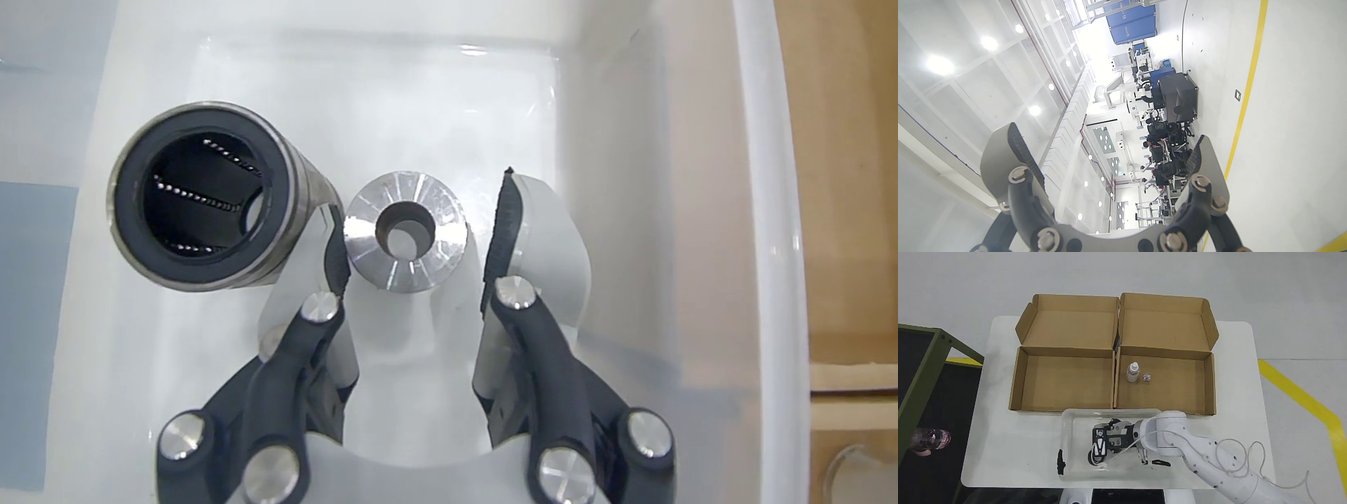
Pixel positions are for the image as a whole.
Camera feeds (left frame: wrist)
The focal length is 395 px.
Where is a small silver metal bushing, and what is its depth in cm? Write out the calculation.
Location: (427, 259)
Endpoints: (361, 276), (448, 188)
Size in pixels = √((448 − 361)² + (276 − 188)²) = 124 px
Actual size ≈ 3.8 cm
Depth = focal length × actual size / size in pixels = 395 × 3.8 / 124 = 12.1 cm
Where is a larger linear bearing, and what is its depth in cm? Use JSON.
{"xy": [201, 194], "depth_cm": 12.5}
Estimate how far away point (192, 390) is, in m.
0.162
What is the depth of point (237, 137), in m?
0.108
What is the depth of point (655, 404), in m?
0.112
